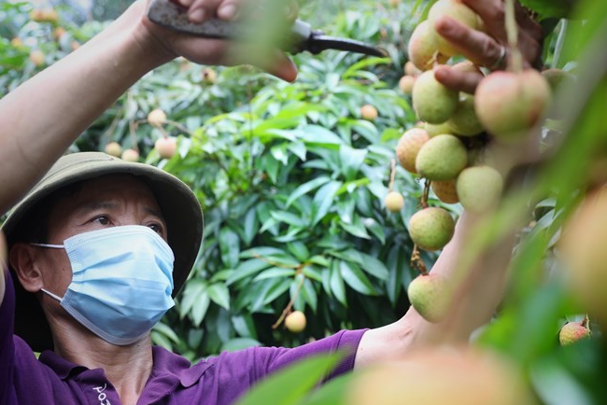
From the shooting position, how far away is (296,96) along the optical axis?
8.35ft

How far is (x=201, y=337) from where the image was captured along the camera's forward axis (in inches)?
85.0

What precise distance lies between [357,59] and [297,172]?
87 cm

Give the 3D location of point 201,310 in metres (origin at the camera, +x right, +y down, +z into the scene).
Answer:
(-0.29, 0.30, 1.99)

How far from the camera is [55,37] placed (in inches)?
128

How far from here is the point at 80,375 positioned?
53.5 inches

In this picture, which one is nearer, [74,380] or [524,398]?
[524,398]

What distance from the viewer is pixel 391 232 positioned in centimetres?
216

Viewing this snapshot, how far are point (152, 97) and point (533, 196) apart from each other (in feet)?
8.89

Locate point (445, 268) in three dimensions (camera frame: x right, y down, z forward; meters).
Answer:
(0.21, 0.10, 1.06)

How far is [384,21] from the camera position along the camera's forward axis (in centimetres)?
308

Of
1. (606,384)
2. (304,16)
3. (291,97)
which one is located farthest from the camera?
(291,97)

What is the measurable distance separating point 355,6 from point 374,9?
0.19m

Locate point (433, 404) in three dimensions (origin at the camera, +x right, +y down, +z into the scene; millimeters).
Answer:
(54, 83, 292)

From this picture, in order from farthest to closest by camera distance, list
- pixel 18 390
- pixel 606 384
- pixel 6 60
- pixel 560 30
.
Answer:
pixel 6 60, pixel 18 390, pixel 560 30, pixel 606 384

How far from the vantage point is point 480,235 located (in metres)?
0.29

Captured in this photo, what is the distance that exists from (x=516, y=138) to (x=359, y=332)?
0.92m

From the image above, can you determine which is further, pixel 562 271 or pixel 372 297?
pixel 372 297

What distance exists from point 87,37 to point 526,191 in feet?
10.4

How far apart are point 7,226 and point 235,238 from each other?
2.89 ft

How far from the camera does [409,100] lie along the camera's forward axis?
2.89 metres

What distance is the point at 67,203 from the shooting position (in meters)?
1.50

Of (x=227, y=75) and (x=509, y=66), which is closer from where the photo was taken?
(x=509, y=66)
